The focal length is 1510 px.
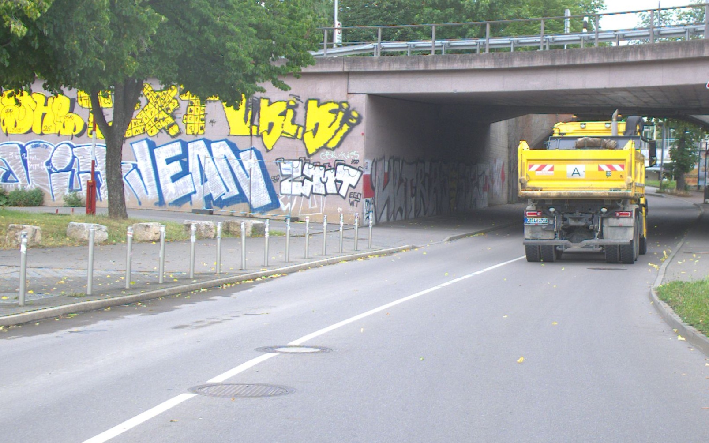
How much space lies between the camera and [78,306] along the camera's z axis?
61.8 ft

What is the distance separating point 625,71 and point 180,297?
81.8ft

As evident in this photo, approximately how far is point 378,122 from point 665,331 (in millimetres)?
33045

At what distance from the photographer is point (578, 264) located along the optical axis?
3345cm

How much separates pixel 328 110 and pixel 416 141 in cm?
616

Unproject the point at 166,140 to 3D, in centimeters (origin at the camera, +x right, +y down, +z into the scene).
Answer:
(-668, -285, 5402)

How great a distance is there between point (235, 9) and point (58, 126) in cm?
2025

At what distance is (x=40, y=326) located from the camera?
17.3 meters

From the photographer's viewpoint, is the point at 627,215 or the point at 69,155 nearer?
the point at 627,215

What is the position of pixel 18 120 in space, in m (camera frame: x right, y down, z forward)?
(-12.38, -3.69, 55.83)

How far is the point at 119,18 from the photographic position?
96.3 ft

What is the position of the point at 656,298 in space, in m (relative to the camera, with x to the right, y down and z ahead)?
(4.85, 1.22, 24.23)

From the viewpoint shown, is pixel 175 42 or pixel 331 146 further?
pixel 331 146

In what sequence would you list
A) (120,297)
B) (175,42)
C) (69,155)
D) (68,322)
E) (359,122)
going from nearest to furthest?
(68,322), (120,297), (175,42), (359,122), (69,155)

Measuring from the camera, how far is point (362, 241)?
4137 cm

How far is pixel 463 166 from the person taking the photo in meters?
66.2

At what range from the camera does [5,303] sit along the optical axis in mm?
19008

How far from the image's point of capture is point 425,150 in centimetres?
5843

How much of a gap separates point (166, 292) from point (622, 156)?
1347 centimetres

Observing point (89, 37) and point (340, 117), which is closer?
point (89, 37)

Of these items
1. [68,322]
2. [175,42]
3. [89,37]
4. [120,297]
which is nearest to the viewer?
[68,322]

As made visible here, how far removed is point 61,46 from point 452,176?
34918 millimetres

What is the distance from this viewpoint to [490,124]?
7316 centimetres
